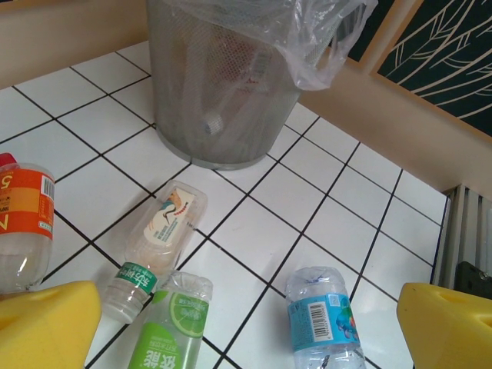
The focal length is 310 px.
Operator: Held up as a printed transparency and seen from its reverse side, which side of the blue bottle located at (323,319) would the beige bottle located at (165,231) be on, right or left?
Robot: right
Operator: Which appears later when sweeping across the photo from right to left, the blue bottle located at (323,319) or the green bottle located at (173,327)?
Robot: the green bottle
Operator: If the photo were rotated 90 degrees clockwise, which would be further left: the beige bottle located at (165,231) or the blue bottle located at (323,319)?
Robot: the blue bottle
